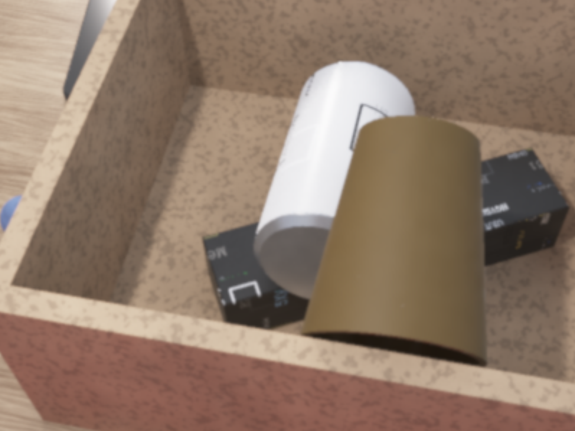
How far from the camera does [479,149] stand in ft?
1.241

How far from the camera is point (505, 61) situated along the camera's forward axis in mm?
521

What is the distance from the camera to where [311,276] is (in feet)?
1.424

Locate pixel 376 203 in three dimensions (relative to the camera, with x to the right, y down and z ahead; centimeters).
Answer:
(3.6, -0.5, 35.4)

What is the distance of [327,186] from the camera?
417 mm

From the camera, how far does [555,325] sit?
48.0 centimetres

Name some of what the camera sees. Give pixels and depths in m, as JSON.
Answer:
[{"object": "cup", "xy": [407, 245], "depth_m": 0.342}]

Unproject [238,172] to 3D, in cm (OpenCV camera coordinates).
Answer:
(-3.1, -2.7, 55.0)

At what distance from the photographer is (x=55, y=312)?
35.8 centimetres

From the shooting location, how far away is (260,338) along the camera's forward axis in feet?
1.145

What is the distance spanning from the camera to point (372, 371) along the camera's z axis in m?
0.339
